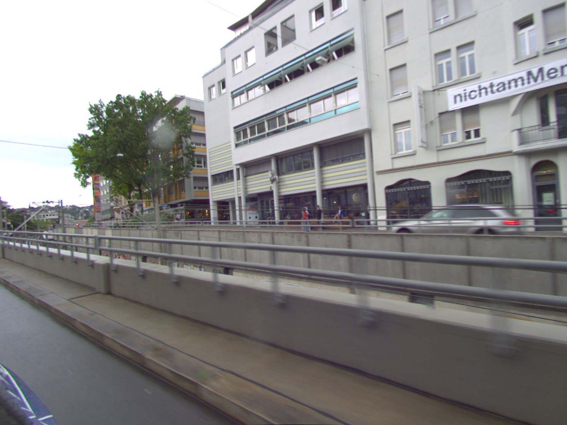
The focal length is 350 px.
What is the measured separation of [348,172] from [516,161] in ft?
34.9

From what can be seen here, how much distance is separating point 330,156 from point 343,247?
15.3 metres

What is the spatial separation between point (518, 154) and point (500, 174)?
1.57 metres

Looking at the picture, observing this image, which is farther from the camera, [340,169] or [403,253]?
[340,169]

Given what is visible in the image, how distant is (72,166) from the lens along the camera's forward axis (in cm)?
5686

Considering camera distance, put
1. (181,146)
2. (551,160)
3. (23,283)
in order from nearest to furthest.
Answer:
1. (23,283)
2. (551,160)
3. (181,146)

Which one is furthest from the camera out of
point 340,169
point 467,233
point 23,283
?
point 340,169

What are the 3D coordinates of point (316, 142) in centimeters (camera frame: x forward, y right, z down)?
(2646, 252, -511)

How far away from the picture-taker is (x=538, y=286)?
8.67 meters

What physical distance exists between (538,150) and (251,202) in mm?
27682

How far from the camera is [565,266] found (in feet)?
27.2

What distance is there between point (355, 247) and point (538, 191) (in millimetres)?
11867

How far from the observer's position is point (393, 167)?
22567 mm

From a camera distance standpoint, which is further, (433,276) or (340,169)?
(340,169)

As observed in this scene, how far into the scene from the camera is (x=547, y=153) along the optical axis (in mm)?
17147

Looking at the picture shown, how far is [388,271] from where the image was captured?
11.5 meters

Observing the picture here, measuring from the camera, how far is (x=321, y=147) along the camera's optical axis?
27.5 meters

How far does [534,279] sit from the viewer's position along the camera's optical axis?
8.67 metres

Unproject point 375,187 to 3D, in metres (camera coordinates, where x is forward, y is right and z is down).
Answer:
(25.27, 6.64, -1.76)

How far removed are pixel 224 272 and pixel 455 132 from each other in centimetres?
1512

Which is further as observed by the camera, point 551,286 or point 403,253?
point 403,253

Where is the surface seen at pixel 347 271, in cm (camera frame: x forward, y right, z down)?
(1259, 230, 205)

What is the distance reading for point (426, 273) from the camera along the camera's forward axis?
1060cm
